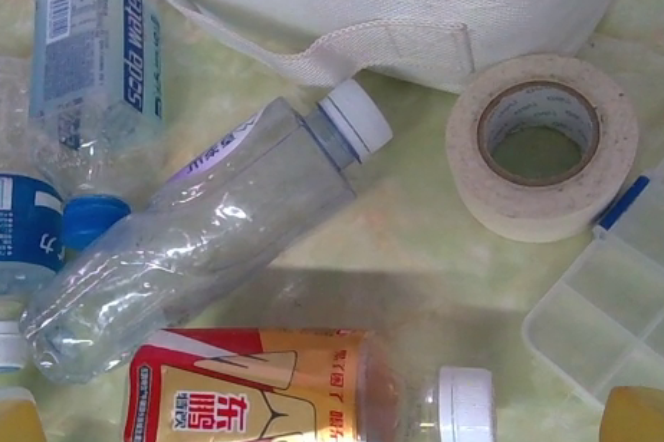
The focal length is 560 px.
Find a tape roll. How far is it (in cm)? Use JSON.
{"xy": [542, 162], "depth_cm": 23.3}
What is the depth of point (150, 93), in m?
0.30
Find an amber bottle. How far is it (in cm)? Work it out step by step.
Pixel: (263, 411)
Edges: (127, 409), (494, 415)
Span in the image = √((494 - 127)² + (415 - 409)²) = 367 px
True span ≈ 12.9 cm
Distance from the camera = focal length × true span / span in the image = 560 × 12.9 / 367 = 19.7 cm
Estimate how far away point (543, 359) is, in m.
0.21
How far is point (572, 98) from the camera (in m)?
0.21
